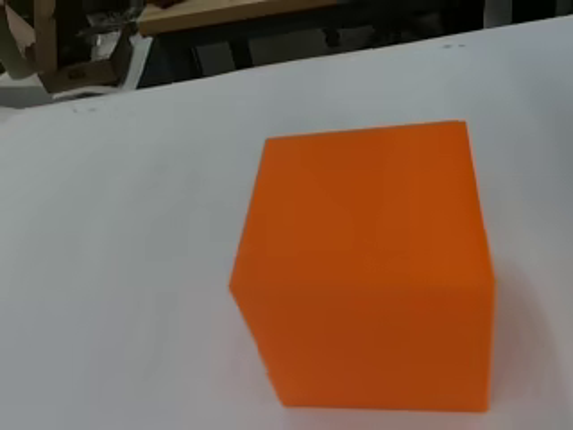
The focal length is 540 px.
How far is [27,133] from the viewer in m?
0.62

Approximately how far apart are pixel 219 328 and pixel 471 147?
254 millimetres

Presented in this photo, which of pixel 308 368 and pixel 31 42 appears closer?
pixel 308 368

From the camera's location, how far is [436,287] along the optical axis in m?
0.23

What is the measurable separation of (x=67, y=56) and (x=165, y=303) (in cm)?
123.3

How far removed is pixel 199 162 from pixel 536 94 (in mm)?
311

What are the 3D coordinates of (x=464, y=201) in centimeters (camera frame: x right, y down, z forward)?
(8.3, -0.6, 25.9)

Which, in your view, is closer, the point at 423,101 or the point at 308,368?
the point at 308,368

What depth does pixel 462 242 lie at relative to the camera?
0.24 meters

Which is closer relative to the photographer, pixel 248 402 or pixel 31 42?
pixel 248 402

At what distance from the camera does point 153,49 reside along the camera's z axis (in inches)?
61.62

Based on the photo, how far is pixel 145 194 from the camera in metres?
0.50

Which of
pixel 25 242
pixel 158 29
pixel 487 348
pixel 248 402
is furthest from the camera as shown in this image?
pixel 158 29

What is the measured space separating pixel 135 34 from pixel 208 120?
116.6 centimetres

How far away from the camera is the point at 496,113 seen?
1.571ft

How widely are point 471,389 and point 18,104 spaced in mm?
1588

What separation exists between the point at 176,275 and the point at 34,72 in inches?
53.15

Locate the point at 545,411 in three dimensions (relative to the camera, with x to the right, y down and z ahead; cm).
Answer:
(13.7, 10.5, 29.3)

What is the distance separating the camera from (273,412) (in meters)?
0.32

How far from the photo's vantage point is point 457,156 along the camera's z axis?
28.2 cm

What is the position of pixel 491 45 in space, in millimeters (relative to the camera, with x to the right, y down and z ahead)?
(206, -172, 557)

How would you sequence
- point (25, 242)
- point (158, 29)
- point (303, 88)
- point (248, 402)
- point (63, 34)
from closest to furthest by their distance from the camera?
point (248, 402) → point (25, 242) → point (303, 88) → point (158, 29) → point (63, 34)

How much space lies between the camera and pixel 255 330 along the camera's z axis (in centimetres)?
26.9
